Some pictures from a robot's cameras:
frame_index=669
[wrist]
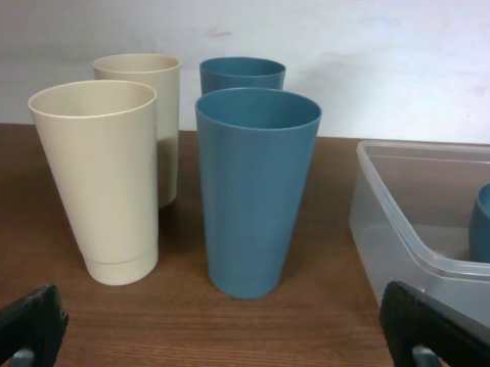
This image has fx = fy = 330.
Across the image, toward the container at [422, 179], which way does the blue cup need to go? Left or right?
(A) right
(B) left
(A) right
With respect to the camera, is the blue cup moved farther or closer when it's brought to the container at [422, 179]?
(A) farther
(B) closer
(A) farther
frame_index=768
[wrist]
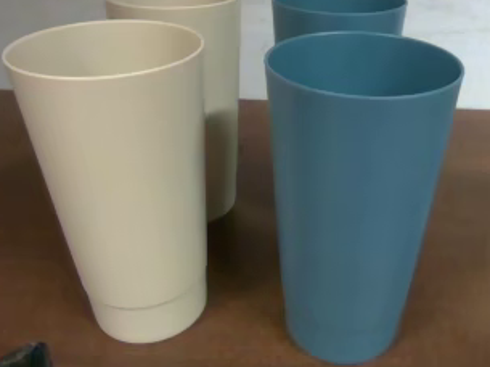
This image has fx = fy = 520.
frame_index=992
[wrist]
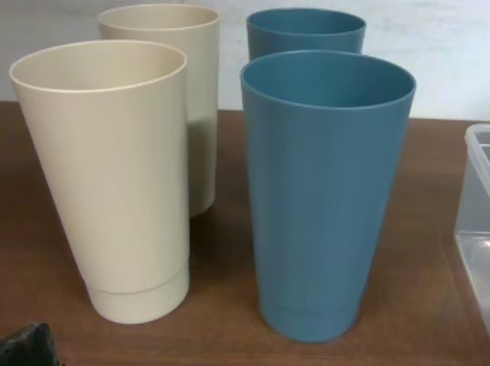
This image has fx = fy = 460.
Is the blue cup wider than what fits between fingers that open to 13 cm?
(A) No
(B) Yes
(A) No
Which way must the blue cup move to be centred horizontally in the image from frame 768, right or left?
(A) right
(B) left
(B) left
